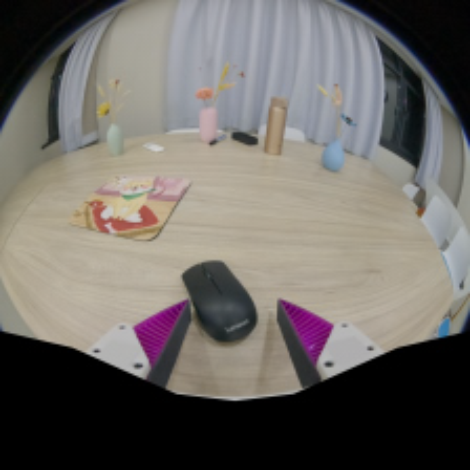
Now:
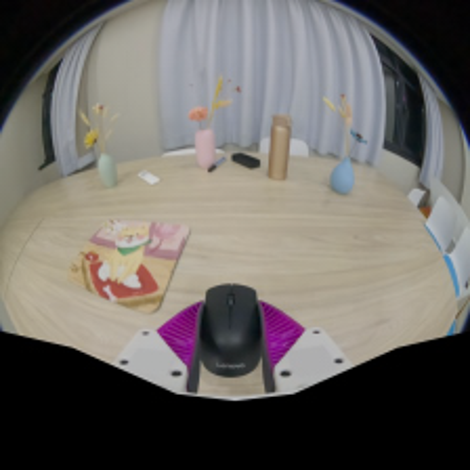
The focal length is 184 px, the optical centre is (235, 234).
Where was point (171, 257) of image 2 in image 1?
[172, 199]
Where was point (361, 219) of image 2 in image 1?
[350, 191]
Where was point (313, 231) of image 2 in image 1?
[303, 192]
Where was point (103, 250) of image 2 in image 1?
[108, 198]
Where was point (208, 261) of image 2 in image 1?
[206, 203]
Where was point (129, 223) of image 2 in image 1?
[134, 178]
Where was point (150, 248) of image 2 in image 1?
[153, 194]
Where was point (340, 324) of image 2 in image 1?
[330, 263]
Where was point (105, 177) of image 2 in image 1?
[113, 145]
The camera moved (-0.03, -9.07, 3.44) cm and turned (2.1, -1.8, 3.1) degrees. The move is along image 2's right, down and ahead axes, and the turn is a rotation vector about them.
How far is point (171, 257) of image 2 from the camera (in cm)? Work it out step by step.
In image 1: (172, 199)
Lens distortion: small
Without the rotation = (172, 199) rotated by (-2.1, 1.8, -3.1) degrees = (177, 209)
Disparity in y = 209 − 257 = -48 px
Pixels from centre = 209 − 234 = -25 px
Depth = (focal length × move down − pixels from centre × move ahead) / disparity = (184 × (-9.07) − (-25) × 3.44) / (-48) = (-1668.88 − (-86)) / (-48) = -1582.88 / (-48) = 33.0 cm
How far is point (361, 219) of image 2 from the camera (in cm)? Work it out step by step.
In image 1: (350, 191)
Lens distortion: too large to triangulate
Depth by eye ≈ 43.1 cm
